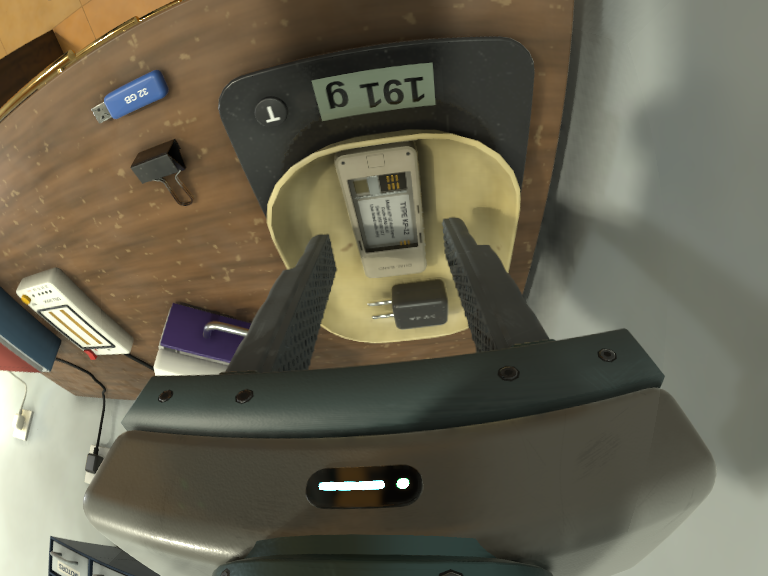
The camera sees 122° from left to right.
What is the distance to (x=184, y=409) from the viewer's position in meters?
0.073

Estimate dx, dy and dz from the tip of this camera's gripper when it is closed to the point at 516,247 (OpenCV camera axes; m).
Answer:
(0.108, -0.009, 0.080)

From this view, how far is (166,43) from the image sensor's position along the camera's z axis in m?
0.140

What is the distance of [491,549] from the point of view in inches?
1.59

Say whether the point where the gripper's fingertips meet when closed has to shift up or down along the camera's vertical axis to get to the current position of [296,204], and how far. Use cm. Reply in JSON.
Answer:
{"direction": "up", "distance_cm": 2.6}

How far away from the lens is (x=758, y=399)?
7.8 centimetres

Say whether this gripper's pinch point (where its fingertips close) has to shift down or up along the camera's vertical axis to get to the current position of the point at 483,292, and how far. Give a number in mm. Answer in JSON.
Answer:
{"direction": "down", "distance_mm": 27}

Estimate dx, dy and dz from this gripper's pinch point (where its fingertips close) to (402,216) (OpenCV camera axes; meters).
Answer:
(0.009, -0.019, 0.010)

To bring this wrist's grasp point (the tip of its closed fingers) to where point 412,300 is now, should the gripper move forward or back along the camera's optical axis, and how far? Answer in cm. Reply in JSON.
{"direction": "forward", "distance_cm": 6.1}

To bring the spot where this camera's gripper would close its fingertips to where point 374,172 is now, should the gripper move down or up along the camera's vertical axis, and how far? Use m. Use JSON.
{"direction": "up", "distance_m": 0.037}

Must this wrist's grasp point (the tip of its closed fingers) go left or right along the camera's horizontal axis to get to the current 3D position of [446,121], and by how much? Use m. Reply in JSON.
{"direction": "right", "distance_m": 0.031}

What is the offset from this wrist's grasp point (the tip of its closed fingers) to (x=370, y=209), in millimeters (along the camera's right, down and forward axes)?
(-10, -22, 5)

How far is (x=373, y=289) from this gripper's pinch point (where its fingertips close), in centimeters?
8.7

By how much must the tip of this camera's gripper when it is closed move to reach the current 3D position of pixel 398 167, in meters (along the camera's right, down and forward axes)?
(0.005, -0.039, -0.023)

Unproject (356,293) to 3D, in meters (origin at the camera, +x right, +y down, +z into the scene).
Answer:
(-0.022, 0.004, 0.292)

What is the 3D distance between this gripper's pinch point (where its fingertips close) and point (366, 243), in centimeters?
3.1

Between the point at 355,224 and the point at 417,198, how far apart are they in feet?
0.134

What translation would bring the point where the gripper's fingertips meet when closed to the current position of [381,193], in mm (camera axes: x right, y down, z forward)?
(-4, -29, -6)

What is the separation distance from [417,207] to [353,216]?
38 millimetres

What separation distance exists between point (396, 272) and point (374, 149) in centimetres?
9.9
